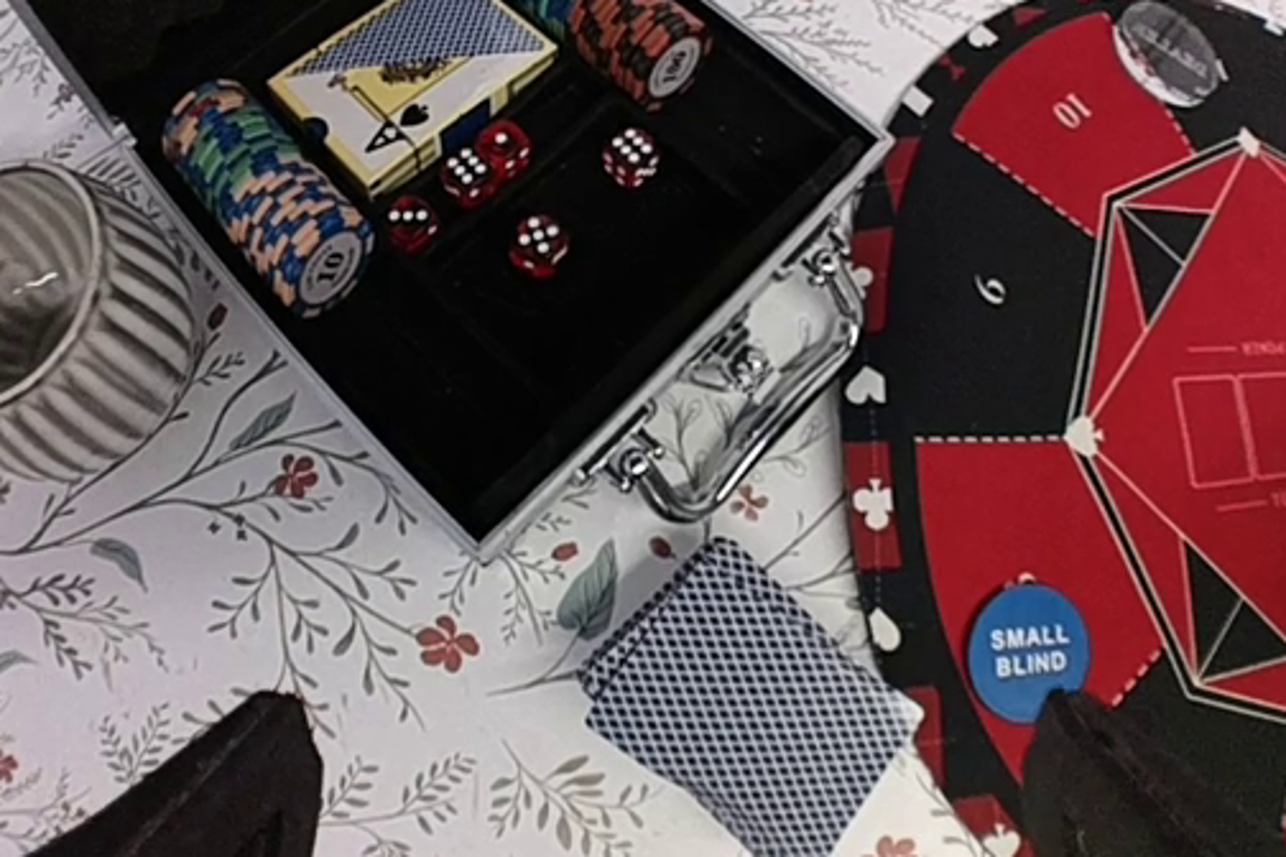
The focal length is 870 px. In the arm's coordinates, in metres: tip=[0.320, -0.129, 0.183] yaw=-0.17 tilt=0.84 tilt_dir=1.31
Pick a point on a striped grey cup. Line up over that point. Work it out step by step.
Striped grey cup: pixel (44, 314)
Spot straight below the gripper: (616, 694)
Error right in the picture ≈ -0.222 m
Error up in the picture ≈ 0.115 m
Picture right, in the arm's axes = (cos(yaw), sin(yaw)) = (cos(-0.17), sin(-0.17)) = (0.986, -0.169)
Picture up, in the arm's axes = (-sin(yaw), cos(yaw)) = (0.169, 0.986)
Move = error right × picture right + error up × picture up = -0.222 × (0.986, -0.169) + 0.115 × (0.169, 0.986) = (-0.199, 0.151) m
New position = tip + move = (0.320, -0.129) + (-0.199, 0.151) = (0.121, 0.022) m
Distance to move = √((-0.199)² + 0.151²) = 0.250 m
Lined up before moving (within 0.02 m)? 0.250 ≥ 0.02, so no
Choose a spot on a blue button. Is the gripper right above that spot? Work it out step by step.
Blue button: pixel (1029, 641)
Spot straight below the gripper: (616, 694)
Error right in the picture ≈ 0.142 m
Error up in the picture ≈ 0.010 m
Picture right, in the arm's axes = (cos(yaw), sin(yaw)) = (cos(-0.17), sin(-0.17)) = (0.986, -0.169)
Picture up, in the arm's axes = (-sin(yaw), cos(yaw)) = (0.169, 0.986)
Move = error right × picture right + error up × picture up = 0.142 × (0.986, -0.169) + 0.010 × (0.169, 0.986) = (0.142, -0.014) m
New position = tip + move = (0.320, -0.129) + (0.142, -0.014) = (0.462, -0.143) m
Distance to move = √(0.142² + (-0.014)²) = 0.143 m
Lined up (within 0.02 m)? 0.143 ≥ 0.02, so no
